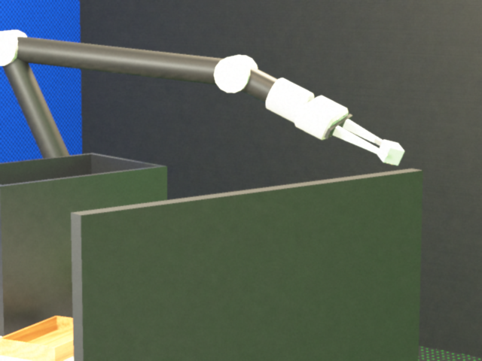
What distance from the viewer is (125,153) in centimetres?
599.0

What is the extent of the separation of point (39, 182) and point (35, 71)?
4.00 meters

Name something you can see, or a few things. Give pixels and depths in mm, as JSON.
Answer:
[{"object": "cube", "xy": [392, 152], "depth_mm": 2110}]

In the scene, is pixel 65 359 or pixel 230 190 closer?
pixel 65 359

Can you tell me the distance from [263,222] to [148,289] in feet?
0.58

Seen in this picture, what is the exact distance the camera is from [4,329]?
1914mm

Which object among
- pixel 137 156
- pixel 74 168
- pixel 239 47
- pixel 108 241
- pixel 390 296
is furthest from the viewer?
pixel 137 156

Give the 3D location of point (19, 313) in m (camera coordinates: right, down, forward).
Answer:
(-0.319, 0.193, 1.929)

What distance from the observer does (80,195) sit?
1975 millimetres

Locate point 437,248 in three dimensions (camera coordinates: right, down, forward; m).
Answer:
(0.753, 0.261, 5.104)

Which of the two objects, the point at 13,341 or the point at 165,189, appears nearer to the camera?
the point at 13,341

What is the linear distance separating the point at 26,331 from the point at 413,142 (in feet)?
11.13

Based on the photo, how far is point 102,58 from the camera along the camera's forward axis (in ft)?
7.29

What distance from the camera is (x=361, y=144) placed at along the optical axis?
2112mm

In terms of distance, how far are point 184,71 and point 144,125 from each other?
3.73 metres

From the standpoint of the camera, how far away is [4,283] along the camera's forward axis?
6.250 feet

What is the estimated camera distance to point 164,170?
207.5cm

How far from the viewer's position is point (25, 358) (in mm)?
1806
